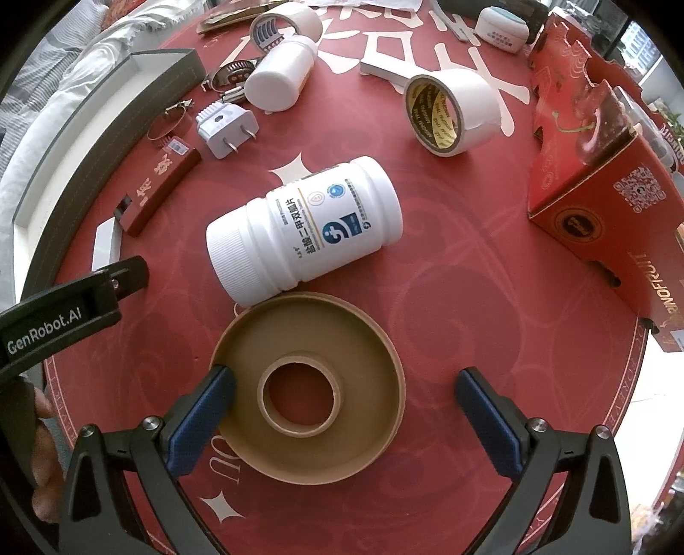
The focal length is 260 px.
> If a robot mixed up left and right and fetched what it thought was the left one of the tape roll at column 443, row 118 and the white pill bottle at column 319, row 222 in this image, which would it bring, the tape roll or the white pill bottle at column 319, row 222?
The tape roll.
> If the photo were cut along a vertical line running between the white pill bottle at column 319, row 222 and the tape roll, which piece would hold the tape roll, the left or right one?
Right.
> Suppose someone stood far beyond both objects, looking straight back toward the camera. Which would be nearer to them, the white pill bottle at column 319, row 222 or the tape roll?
The tape roll.
